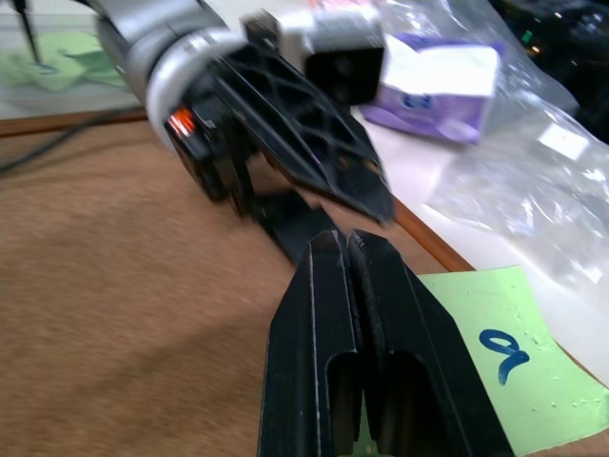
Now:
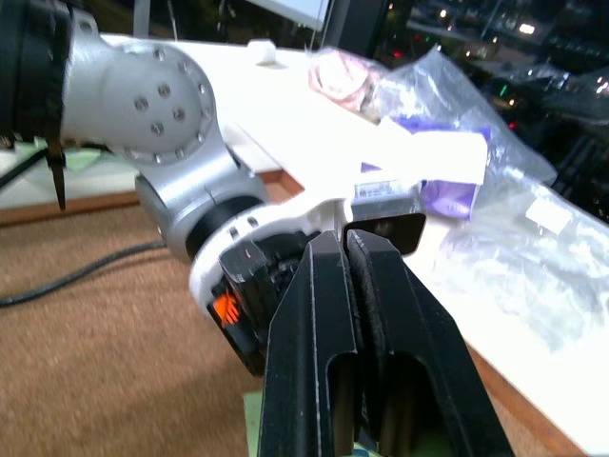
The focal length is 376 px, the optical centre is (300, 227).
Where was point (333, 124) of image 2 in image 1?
hidden
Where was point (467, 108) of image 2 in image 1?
[481, 25]
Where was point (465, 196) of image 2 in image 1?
[473, 117]
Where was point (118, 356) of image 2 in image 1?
[93, 268]
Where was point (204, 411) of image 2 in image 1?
[182, 321]
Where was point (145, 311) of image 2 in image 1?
[122, 227]
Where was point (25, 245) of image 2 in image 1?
out of view
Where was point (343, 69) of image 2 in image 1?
out of view
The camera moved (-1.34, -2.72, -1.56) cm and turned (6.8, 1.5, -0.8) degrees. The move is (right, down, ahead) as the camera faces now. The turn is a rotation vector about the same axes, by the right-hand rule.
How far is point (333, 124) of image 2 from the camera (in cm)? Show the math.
Match in image 1: hidden, so can't triangulate
Depth by eye ≈ 58.5 cm
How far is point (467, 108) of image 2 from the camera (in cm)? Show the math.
Match in image 1: (481, 25)
Lens distortion: small
With the camera's turn undone = (481, 25) rotated by (-6.8, -1.5, 0.8) degrees = (462, 84)
Disparity in y = 84 - 108 = -24 px
Pixels from centre = 84 - 227 = -143 px
Depth = (focal length * move down - pixels from centre * move ahead) / disparity = (376 * (-2.72) - (-143) * (-1.56)) / (-24) = (-1022.72 - 223.08) / (-24) = -1245.8 / (-24) = 51.9 cm
